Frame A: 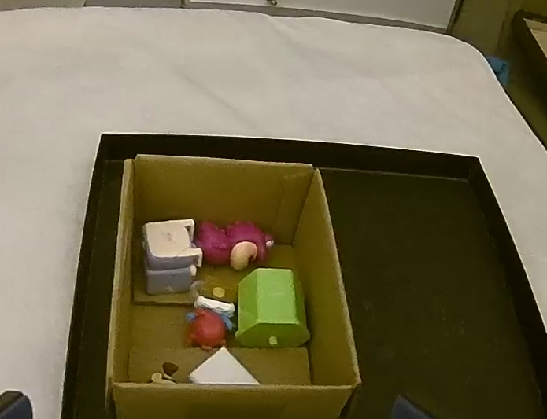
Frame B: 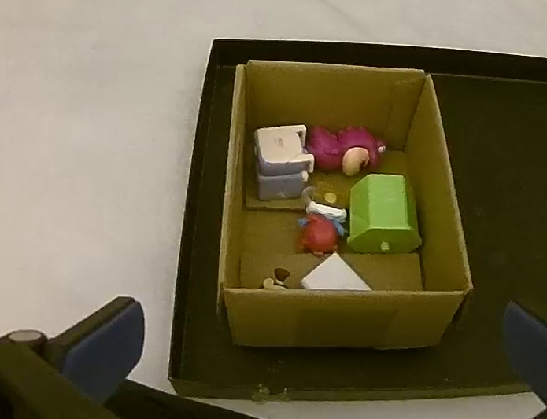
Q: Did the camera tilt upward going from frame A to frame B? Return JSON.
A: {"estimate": "no"}
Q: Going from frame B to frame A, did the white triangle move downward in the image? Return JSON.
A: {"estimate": "yes"}
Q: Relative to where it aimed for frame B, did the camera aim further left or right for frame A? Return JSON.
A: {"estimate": "right"}
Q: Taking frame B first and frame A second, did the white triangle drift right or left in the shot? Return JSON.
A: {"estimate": "left"}
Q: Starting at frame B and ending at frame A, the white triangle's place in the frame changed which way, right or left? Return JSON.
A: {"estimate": "left"}
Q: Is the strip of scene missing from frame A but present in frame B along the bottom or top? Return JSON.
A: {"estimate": "bottom"}
